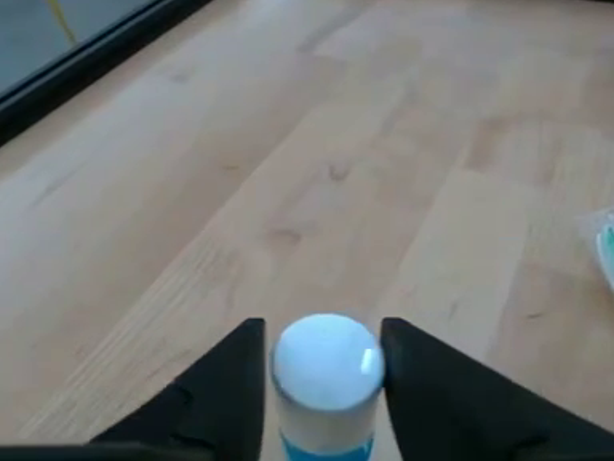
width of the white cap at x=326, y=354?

2 cm

